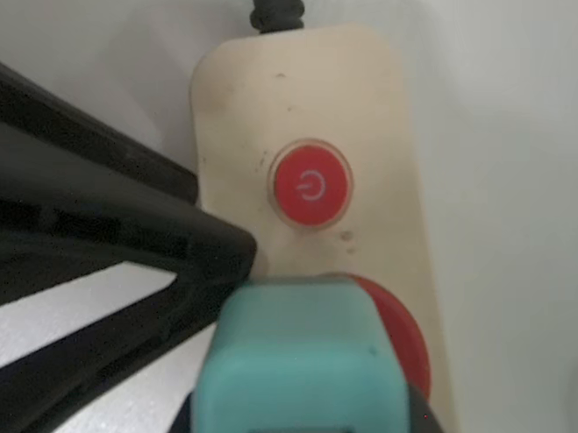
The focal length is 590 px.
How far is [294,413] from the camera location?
0.078 meters

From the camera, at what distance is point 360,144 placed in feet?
0.379

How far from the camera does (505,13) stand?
0.468ft

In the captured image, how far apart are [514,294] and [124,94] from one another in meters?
0.104

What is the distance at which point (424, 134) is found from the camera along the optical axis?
0.144 metres

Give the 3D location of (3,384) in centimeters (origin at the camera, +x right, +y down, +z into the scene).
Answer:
(-4.3, 2.2, 9.5)

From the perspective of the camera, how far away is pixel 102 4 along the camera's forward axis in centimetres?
13.8

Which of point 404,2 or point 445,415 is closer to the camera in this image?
point 445,415

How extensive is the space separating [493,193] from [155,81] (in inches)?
3.39

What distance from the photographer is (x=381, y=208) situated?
11.6 centimetres

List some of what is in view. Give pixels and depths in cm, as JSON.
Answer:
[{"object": "teal adapter", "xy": [298, 381], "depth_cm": 7.8}]

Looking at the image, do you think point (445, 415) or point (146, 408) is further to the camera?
point (146, 408)

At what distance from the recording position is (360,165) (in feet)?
0.379

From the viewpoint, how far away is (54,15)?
138mm

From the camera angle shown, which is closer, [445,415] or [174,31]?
[445,415]

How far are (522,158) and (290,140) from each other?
64 millimetres

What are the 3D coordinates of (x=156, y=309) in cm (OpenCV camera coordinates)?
(-2.3, 1.4, 10.9)
